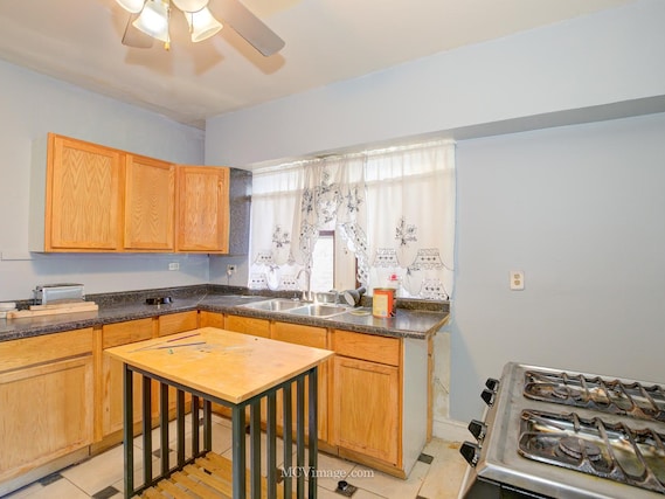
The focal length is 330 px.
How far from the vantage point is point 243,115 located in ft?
10.3

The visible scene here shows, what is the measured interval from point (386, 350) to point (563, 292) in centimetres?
115

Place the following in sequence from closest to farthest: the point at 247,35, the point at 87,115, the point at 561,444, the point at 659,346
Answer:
1. the point at 561,444
2. the point at 247,35
3. the point at 659,346
4. the point at 87,115

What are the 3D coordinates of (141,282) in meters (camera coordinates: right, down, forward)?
(-1.78, 0.31, 3.08)

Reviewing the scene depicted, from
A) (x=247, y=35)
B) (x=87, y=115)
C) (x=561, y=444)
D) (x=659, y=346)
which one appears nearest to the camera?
(x=561, y=444)

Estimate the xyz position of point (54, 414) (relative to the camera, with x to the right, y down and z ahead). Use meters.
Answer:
(-1.67, 0.99, 1.98)

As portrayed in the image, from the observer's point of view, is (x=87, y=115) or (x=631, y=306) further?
(x=87, y=115)

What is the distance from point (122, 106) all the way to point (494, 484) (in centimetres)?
361

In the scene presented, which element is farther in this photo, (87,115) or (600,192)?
(87,115)

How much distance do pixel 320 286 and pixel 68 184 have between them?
80.0 inches

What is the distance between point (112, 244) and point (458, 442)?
2.96 meters

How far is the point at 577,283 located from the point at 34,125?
3.86 metres

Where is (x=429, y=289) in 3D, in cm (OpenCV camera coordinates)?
(70, 29, 244)

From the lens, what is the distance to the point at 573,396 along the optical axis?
107 cm

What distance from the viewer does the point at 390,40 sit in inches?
81.8

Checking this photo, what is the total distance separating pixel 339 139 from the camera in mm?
2587

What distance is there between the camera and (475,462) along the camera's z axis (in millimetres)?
818

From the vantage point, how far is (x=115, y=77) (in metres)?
2.53

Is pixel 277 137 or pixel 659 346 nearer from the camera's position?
pixel 659 346

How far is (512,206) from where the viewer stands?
7.28ft

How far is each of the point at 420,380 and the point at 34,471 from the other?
2.36m

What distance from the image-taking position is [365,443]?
2.06 metres

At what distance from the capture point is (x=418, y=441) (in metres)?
2.18
